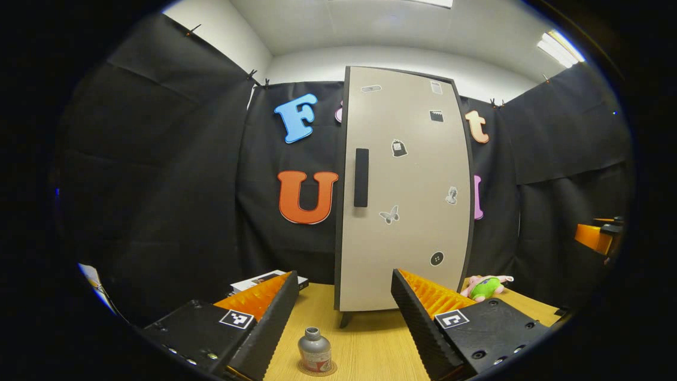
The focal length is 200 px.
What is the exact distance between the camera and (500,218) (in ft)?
2.714

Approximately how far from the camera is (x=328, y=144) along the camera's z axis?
95.2cm

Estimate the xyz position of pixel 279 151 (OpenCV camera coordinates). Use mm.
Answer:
(-316, -234, 964)

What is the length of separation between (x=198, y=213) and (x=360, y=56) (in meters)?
2.019

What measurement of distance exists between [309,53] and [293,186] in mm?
1848

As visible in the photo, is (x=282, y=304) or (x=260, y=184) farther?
(x=260, y=184)

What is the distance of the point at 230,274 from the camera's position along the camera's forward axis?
0.780 metres

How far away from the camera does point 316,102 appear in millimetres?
1022

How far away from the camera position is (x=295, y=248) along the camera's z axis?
867 millimetres

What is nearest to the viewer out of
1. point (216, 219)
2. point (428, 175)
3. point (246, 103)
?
point (428, 175)

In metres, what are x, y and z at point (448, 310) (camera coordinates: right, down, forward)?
(0.059, 0.076, 0.073)

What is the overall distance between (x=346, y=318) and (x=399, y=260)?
1.062 feet

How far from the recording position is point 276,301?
96mm

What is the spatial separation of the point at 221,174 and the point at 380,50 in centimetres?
197.7

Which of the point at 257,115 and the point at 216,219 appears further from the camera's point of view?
the point at 257,115

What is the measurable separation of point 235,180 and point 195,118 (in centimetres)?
42.9

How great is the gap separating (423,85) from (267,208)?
34.62 inches

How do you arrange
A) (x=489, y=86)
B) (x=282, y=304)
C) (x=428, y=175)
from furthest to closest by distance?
(x=489, y=86), (x=428, y=175), (x=282, y=304)

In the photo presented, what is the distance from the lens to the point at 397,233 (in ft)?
1.392

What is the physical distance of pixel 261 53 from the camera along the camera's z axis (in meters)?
1.497

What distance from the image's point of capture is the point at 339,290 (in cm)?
41.1

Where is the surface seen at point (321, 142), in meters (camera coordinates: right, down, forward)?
(-0.092, -0.278, 0.959)
